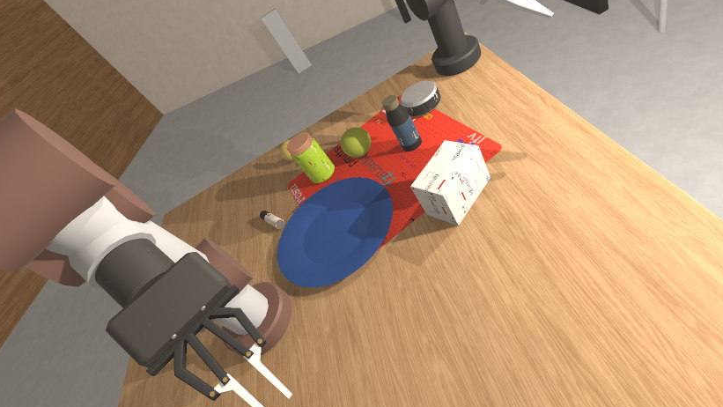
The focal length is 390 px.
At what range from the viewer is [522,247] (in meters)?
0.540

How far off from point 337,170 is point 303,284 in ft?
0.953

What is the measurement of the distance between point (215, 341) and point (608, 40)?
1984 mm

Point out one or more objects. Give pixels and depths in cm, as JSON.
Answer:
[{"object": "bottle", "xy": [402, 123], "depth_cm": 74.0}, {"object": "box", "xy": [451, 181], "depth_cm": 57.6}, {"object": "battery", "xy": [271, 219], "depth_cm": 83.1}, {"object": "can", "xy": [421, 98], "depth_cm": 82.5}]

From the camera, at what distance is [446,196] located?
57.1cm

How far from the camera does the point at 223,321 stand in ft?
1.985

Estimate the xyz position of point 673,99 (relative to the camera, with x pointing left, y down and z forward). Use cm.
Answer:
(-113.5, -38.0, 139.2)

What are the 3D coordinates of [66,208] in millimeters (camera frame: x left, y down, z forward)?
(254, 4, 343)

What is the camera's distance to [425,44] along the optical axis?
2.518 meters

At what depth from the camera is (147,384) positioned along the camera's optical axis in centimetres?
72.7

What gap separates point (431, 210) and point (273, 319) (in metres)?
0.310

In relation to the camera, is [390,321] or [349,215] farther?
[349,215]

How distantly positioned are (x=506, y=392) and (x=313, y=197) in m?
0.518

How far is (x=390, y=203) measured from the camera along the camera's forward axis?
70.0cm

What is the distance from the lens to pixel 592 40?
1790 mm

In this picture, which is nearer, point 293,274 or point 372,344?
point 372,344

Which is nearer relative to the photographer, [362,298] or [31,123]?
[31,123]

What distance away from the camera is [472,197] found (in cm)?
62.2
